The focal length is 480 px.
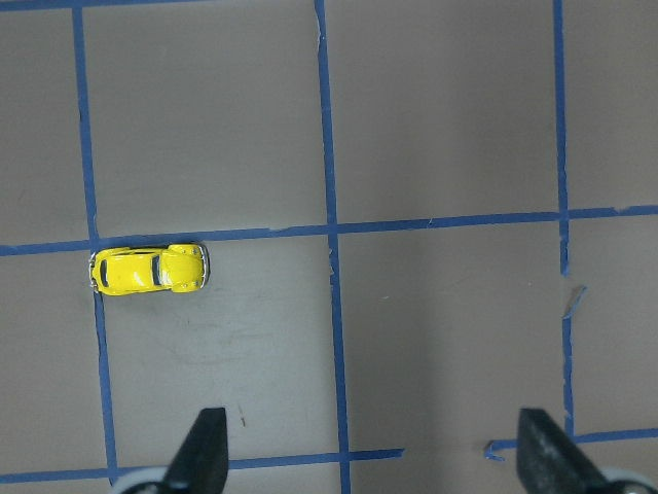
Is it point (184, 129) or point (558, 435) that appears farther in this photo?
point (184, 129)

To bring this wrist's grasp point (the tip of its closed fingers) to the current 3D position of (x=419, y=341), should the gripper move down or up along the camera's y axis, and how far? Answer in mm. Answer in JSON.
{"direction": "down", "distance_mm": 39}

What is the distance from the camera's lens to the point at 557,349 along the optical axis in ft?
1.657

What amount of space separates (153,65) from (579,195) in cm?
45.6

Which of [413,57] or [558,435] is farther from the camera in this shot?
[413,57]

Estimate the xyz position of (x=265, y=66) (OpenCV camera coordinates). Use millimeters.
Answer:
(-67, -184, 482)

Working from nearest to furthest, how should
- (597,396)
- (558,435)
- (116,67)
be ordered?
(558,435), (116,67), (597,396)

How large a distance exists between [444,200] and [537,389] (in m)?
0.225

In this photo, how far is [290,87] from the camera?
484mm

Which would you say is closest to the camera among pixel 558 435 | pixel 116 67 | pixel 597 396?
pixel 558 435

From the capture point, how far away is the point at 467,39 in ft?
1.597

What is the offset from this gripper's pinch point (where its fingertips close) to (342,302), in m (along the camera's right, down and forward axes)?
(-0.001, -0.002, 0.336)

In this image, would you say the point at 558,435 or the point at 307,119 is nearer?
the point at 558,435

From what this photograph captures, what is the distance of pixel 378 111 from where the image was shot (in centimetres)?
48.8

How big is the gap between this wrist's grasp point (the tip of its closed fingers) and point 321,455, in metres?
0.379

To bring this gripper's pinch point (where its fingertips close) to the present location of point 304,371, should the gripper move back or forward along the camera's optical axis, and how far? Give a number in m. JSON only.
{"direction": "forward", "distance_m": 0.338}

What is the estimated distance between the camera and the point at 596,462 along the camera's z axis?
0.513 m

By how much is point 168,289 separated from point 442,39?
1.248ft

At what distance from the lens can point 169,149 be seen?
48.4 cm

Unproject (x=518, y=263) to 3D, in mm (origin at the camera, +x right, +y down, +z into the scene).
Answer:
(196, 16, 499)

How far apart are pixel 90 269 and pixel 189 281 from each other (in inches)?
3.96

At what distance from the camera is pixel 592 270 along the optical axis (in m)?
0.502

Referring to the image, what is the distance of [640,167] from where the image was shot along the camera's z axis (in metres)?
0.498

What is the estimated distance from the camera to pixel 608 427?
511mm

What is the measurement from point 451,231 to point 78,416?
1.418ft

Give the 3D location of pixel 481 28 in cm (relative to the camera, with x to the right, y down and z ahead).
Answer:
(15.3, -22.5, 48.7)

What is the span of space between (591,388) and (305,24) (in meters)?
0.484
